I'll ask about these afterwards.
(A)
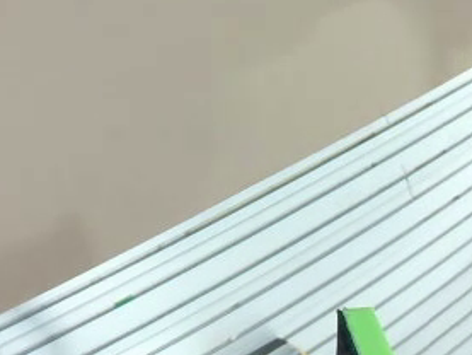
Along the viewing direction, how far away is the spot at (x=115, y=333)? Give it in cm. 56.3cm
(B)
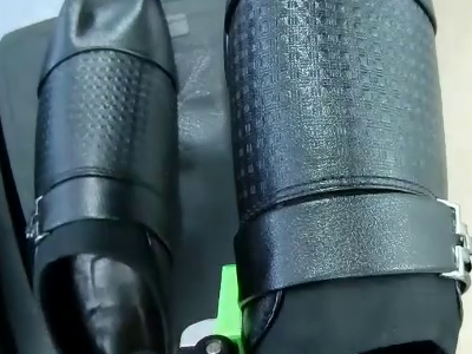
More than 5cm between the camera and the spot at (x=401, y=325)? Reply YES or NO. YES
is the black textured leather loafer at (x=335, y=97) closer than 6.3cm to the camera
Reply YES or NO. NO
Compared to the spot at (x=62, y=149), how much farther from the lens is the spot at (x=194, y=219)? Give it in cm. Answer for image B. 7.8cm
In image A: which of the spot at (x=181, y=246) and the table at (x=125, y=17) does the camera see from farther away the spot at (x=181, y=246)
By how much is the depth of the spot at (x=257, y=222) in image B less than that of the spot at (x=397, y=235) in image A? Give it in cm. 58.7cm
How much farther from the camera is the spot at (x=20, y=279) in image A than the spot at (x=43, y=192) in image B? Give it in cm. 19.0cm
